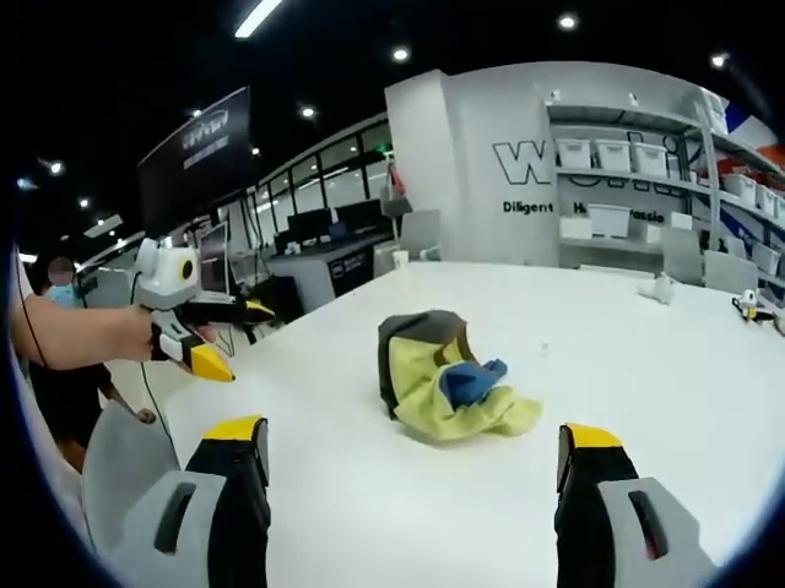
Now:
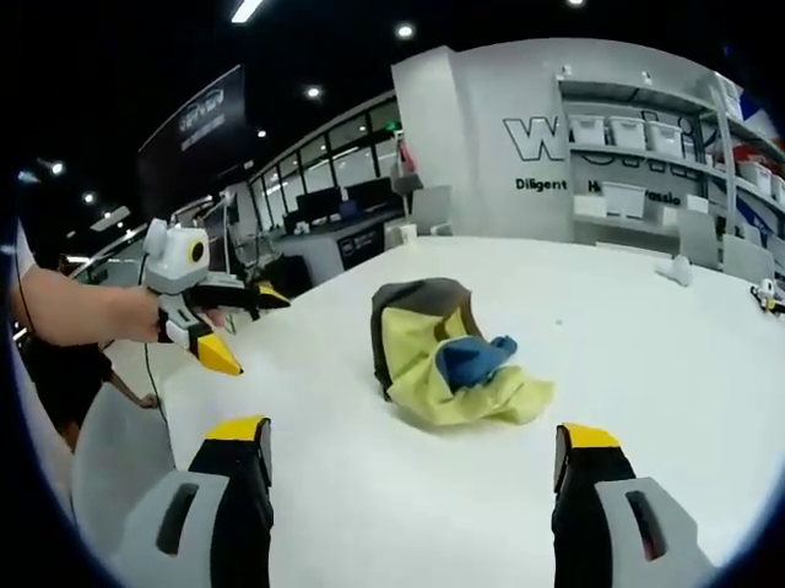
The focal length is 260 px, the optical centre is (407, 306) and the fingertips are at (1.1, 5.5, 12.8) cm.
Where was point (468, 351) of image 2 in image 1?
[467, 375]
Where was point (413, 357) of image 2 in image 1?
[417, 380]
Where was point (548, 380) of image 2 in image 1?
[536, 399]
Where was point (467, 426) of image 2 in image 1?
[467, 440]
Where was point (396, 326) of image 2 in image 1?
[402, 354]
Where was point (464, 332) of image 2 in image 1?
[460, 358]
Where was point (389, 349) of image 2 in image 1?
[395, 374]
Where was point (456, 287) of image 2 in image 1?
[455, 319]
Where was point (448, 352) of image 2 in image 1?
[449, 376]
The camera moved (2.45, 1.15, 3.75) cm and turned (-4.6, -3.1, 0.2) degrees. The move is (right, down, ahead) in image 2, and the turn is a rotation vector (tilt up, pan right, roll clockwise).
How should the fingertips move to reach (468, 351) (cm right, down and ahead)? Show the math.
Match in image 1: (467, 375)
Lens distortion: too large to triangulate
Depth: about 25.5 cm
Right of the camera: about 6.2 cm
Down from the camera: about 4.5 cm
Offset = (right, down, depth) - fingertips = (6.2, 4.5, 25.5) - (1.1, 5.5, 12.8) = (5.1, -1.0, 12.7) cm
Between the fingers? no
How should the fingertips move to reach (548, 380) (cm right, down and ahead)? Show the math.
Match in image 1: (536, 399)
Lens distortion: too large to triangulate
Depth: about 30.7 cm
Right of the camera: about 19.3 cm
Down from the camera: about 10.1 cm
Offset = (right, down, depth) - fingertips = (19.3, 10.1, 30.7) - (1.1, 5.5, 12.8) = (18.2, 4.6, 17.9) cm
Between the fingers? no
